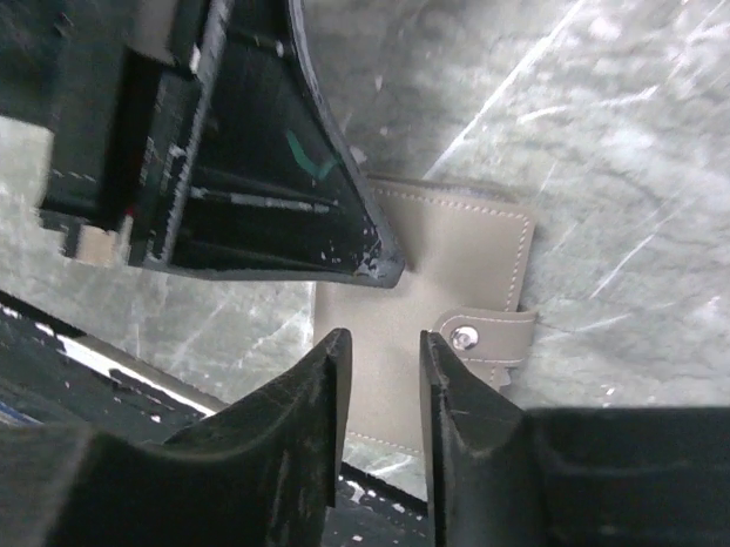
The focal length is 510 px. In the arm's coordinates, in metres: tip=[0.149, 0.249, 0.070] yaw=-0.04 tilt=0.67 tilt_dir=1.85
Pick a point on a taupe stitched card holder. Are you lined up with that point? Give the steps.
Taupe stitched card holder: pixel (466, 234)
Where the gripper would land if lowered straight down: (427, 290)
Error right in the picture ≈ 0.017 m
Error up in the picture ≈ 0.026 m
Picture right, in the arm's axes = (cos(yaw), sin(yaw)) = (cos(-0.04), sin(-0.04)) = (0.999, -0.040)
Picture up, in the arm's axes = (-sin(yaw), cos(yaw)) = (0.040, 0.999)
Move = error right * picture right + error up * picture up = 0.017 * (0.999, -0.040) + 0.026 * (0.040, 0.999) = (0.018, 0.025) m
Target = tip + move = (0.149, 0.249) + (0.018, 0.025) = (0.167, 0.274) m
Length of the move = sqrt(0.018^2 + 0.025^2) = 0.031 m
Lined up (within 0.02 m)? 0.031 >= 0.02, so no
